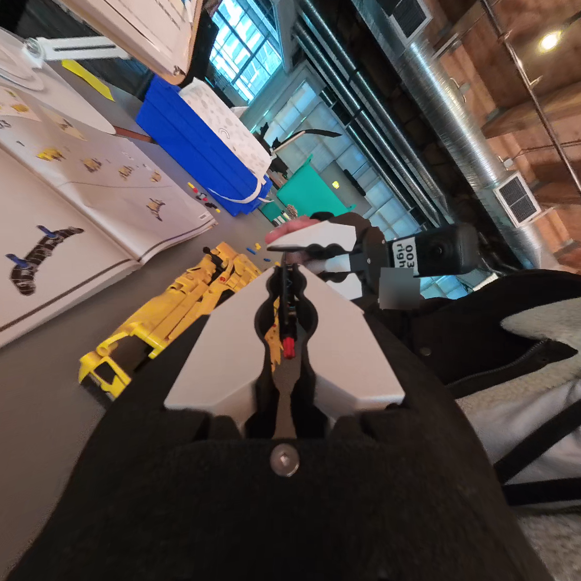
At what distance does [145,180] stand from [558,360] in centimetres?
57.0

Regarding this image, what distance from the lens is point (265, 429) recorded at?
0.724 feet

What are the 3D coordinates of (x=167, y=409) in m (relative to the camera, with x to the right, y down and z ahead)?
(-0.032, 0.031, 0.063)

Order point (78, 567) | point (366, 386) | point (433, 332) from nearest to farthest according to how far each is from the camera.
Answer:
point (78, 567)
point (366, 386)
point (433, 332)

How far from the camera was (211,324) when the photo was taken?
90 millimetres

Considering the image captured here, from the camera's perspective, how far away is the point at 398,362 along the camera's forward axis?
2.98 inches

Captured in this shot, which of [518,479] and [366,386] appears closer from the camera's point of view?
[366,386]

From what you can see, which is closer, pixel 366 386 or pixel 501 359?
pixel 366 386

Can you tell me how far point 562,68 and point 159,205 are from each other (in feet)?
13.771

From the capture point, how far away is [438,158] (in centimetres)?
469.8

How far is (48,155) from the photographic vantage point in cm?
21.3

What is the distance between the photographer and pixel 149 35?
29.9 cm

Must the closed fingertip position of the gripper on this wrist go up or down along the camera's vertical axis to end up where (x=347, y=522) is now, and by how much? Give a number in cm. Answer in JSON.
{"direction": "down", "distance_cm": 5.4}

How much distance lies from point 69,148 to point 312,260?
0.887 feet

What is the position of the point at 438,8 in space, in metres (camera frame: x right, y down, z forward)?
(1.831, -3.484, 3.013)

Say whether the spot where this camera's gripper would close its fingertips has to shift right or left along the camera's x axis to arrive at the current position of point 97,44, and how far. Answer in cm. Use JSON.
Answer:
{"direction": "left", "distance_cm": 25.3}

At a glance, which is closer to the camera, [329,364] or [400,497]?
[400,497]

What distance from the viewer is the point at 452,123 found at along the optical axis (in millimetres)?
3025

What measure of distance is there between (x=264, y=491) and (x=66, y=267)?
0.198 m

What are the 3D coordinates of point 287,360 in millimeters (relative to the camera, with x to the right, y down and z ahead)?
(-5, 96, 333)

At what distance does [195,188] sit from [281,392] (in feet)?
1.379

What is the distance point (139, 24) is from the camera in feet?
0.925

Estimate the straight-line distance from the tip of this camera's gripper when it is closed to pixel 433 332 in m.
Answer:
0.349

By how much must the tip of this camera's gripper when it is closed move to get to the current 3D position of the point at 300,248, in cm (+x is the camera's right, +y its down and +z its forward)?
(0.7, -1.8, 3.3)

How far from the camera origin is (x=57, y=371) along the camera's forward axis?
0.138m

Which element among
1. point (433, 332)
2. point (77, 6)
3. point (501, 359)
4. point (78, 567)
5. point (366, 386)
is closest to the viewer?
point (78, 567)

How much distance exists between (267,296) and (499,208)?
4.569 metres
